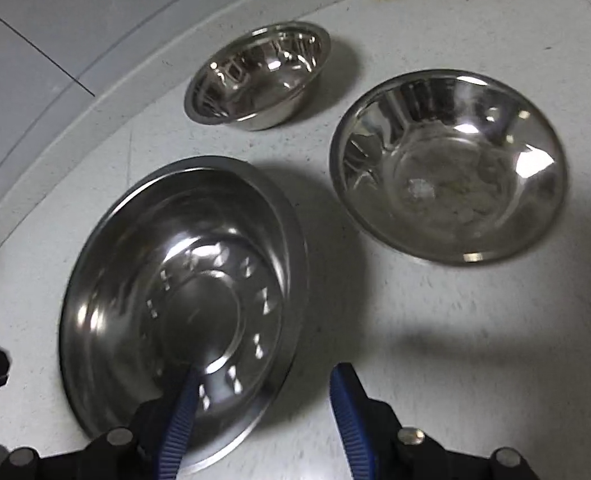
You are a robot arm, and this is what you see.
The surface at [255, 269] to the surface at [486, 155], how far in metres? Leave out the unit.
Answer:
0.153
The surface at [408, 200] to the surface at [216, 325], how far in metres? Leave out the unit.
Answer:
0.134
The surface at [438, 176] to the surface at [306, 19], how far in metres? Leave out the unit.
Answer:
0.244
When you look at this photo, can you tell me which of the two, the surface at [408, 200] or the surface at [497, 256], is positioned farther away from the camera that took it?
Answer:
surface at [408, 200]
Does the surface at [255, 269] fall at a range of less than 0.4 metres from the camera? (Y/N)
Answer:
Y
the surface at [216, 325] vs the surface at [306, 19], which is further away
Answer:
surface at [306, 19]
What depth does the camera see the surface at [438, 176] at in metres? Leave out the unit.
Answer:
0.187
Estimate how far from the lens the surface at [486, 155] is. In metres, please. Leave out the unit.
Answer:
0.175
